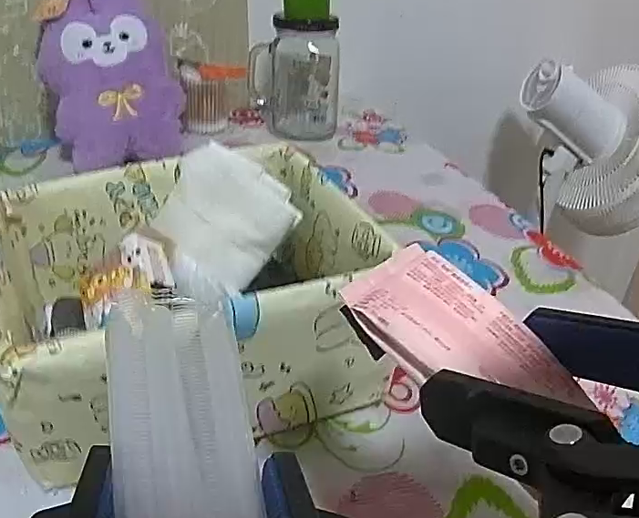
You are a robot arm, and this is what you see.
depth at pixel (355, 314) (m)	0.15
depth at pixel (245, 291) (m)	0.33
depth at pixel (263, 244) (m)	0.32
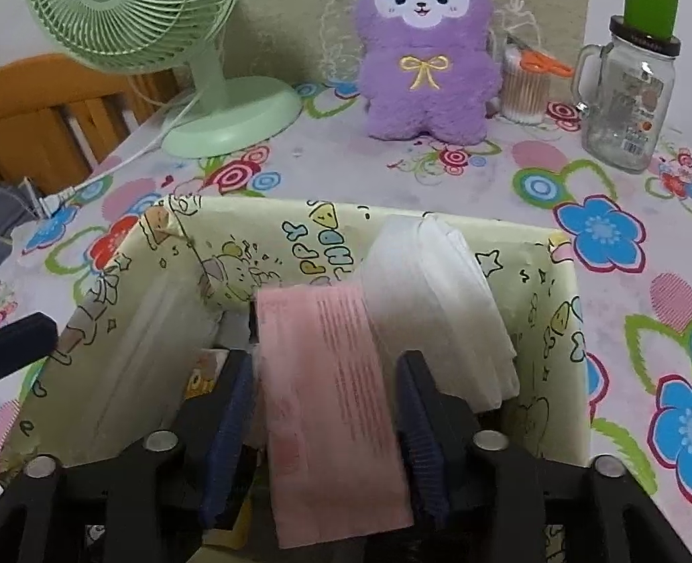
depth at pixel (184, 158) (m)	0.41
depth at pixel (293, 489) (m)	0.11
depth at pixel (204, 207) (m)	0.19
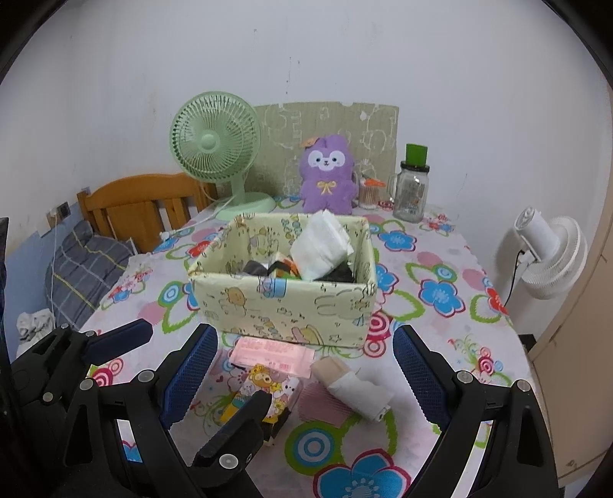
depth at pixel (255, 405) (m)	0.09
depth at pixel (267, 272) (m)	0.32
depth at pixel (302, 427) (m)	0.19
